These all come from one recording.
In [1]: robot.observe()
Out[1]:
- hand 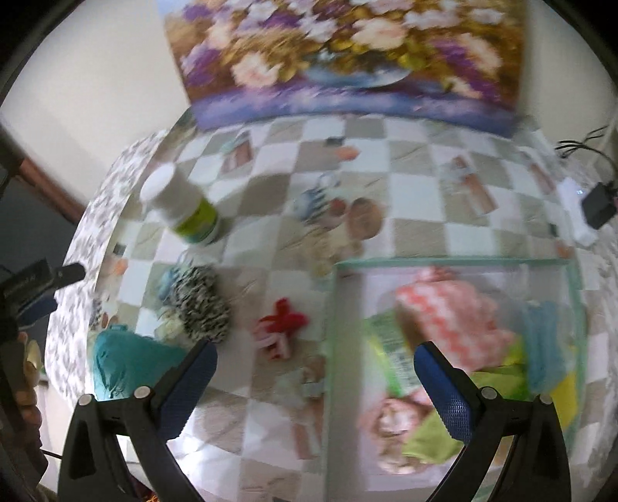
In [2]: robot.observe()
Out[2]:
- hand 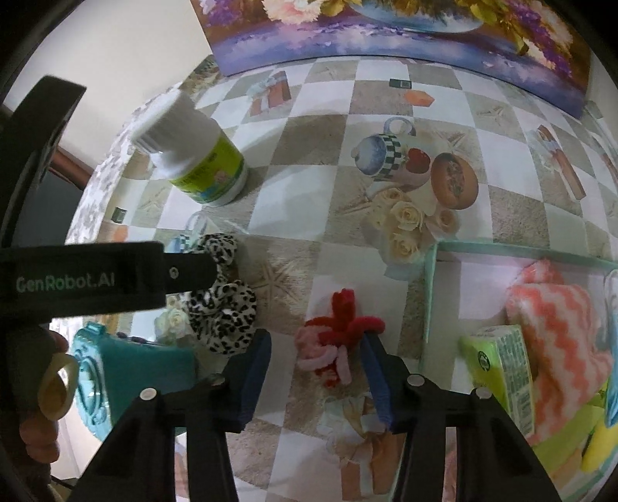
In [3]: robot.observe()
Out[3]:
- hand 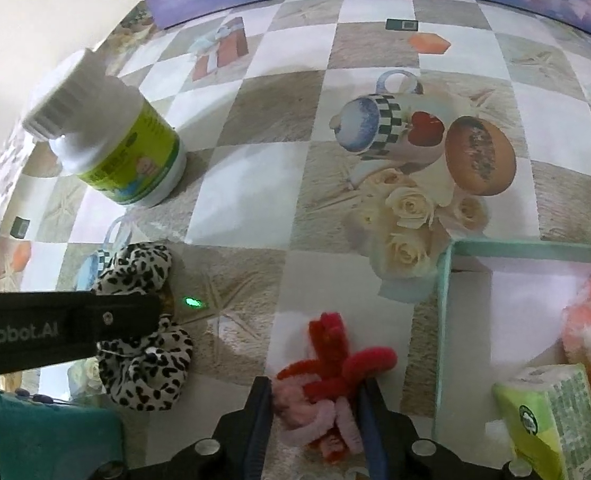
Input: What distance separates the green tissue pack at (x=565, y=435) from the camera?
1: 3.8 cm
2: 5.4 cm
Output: 2
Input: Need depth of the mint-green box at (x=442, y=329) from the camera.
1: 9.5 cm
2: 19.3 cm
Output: 1
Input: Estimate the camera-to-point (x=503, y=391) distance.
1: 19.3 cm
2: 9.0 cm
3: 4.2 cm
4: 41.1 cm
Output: 2
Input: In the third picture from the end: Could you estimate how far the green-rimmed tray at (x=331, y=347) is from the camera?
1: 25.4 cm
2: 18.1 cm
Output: 2
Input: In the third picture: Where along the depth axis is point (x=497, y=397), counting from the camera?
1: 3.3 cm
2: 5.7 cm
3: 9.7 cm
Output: 3
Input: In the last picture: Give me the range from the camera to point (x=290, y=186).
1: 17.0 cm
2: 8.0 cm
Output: 1
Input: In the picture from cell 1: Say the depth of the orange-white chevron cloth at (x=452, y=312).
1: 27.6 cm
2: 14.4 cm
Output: 2
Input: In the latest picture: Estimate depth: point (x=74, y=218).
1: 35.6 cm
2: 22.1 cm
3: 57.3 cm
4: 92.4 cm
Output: 2
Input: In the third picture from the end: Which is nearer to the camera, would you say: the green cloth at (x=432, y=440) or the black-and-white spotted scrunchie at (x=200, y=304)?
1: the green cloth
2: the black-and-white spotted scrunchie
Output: 1
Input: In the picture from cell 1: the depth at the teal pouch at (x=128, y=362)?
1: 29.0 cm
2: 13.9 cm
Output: 2
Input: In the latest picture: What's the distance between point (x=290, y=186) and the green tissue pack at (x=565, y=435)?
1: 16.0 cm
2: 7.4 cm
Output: 1
